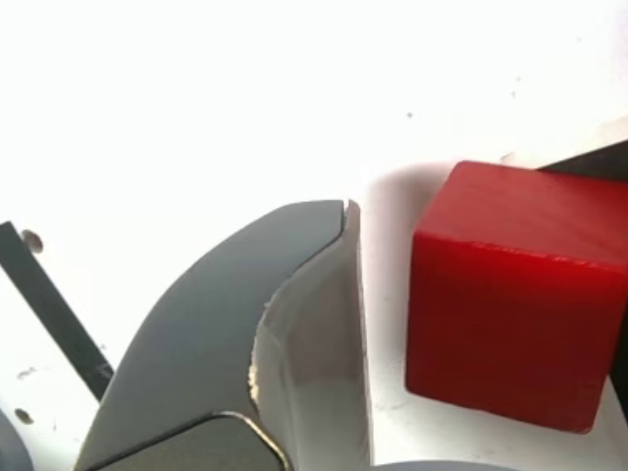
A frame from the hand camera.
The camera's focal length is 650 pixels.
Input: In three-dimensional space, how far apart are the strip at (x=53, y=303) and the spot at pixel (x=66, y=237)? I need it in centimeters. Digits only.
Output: 3.3
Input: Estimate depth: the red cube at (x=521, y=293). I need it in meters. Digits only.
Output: 0.113
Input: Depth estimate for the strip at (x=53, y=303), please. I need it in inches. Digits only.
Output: 9.5
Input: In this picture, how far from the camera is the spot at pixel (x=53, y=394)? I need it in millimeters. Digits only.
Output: 270
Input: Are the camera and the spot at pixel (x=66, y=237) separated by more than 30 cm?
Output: Nope.
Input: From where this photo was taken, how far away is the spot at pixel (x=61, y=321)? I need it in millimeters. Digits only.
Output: 245
